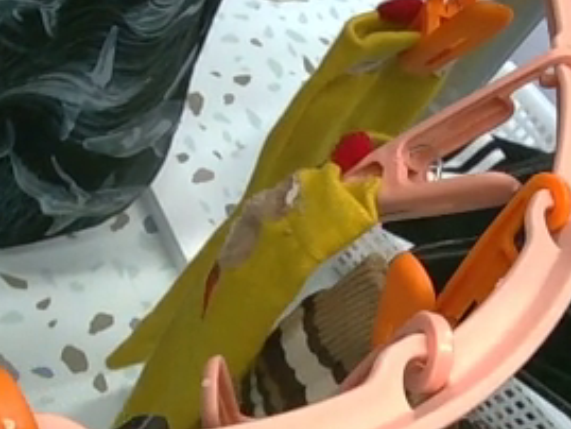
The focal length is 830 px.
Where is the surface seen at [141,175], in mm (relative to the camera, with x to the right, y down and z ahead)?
(-80, -21, 480)

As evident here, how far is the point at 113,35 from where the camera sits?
0.404 metres

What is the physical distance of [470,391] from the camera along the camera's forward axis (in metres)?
0.123

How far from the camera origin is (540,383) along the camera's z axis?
0.681ft

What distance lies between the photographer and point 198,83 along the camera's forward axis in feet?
2.219

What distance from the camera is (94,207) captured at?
478 mm

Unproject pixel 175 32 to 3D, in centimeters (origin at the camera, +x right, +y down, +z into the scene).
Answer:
(-5.2, -8.5, 41.0)

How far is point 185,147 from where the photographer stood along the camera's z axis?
63.5 centimetres

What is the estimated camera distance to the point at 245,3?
2.493 ft

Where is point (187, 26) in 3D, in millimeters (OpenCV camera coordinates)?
(-46, -89, 413)

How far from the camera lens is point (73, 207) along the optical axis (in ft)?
1.553

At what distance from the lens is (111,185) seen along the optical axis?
0.471 meters
